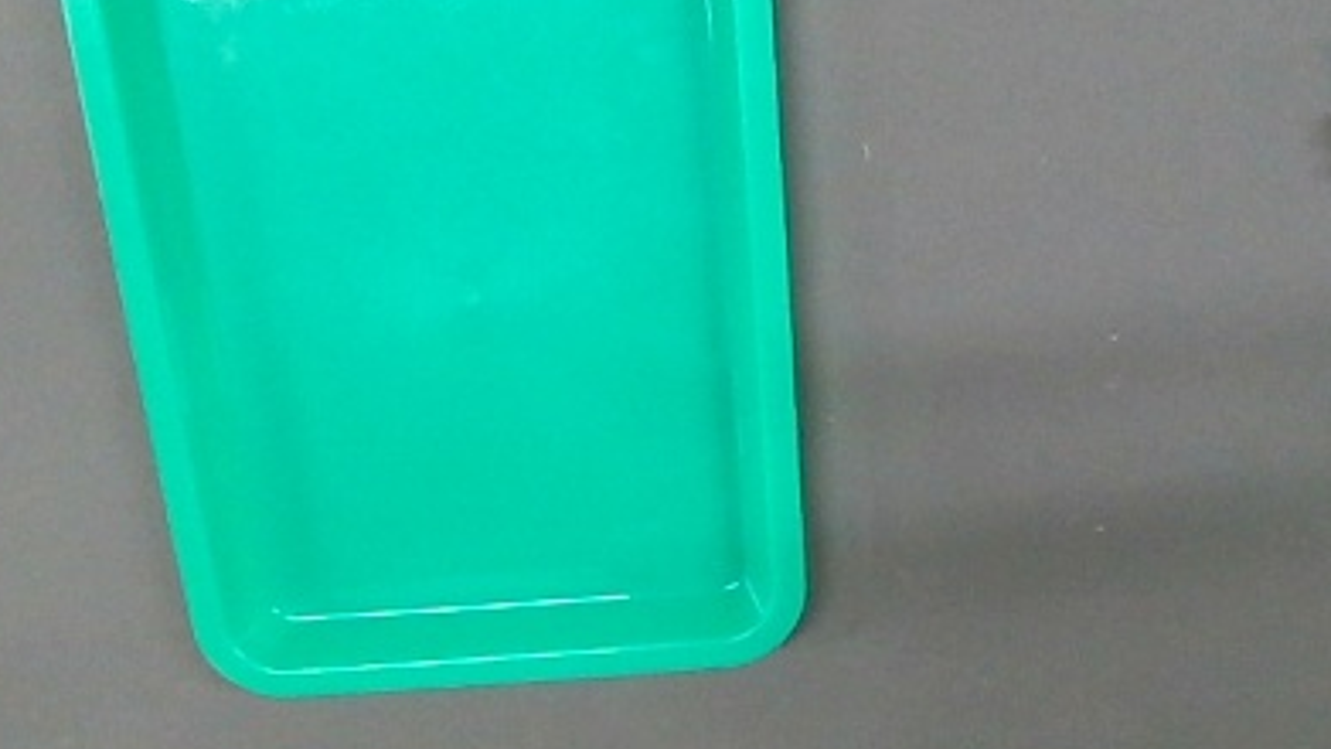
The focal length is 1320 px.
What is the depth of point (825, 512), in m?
0.579
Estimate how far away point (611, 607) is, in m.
0.586
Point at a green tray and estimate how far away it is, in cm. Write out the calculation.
Position in the image: (434, 117)
Opposite edges: (123, 298), (785, 248)
Size in pixels = √((785 - 123)² + (298 - 248)²) = 664 px
Physical size ≈ 26.7 cm
Distance from the camera = focal length × physical size / size in pixels = 1320 × 26.7 / 664 = 53.1 cm
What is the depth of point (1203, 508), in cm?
58.0
